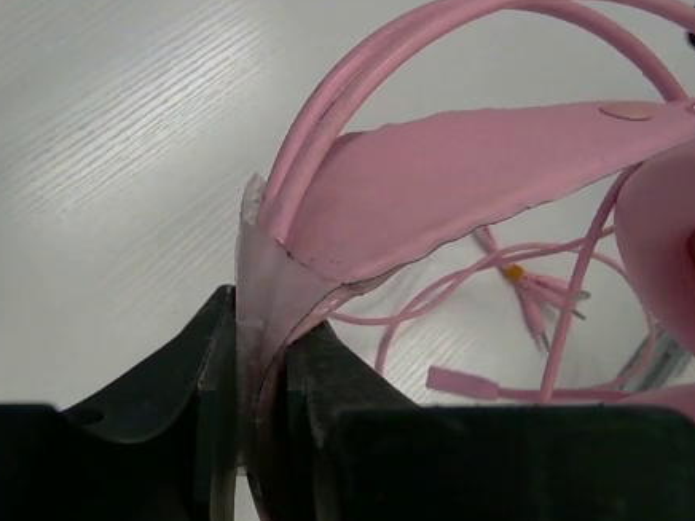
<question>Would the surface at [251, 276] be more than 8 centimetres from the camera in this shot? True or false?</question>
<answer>True.</answer>
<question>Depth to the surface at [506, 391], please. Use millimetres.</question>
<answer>433 millimetres.</answer>
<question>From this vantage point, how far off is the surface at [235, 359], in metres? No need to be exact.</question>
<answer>0.12 metres.</answer>
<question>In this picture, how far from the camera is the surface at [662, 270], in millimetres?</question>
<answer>201 millimetres.</answer>
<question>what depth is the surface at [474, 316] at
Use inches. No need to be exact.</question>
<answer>17 inches.</answer>
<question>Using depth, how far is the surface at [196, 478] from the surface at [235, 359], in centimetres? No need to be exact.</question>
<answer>4 centimetres.</answer>
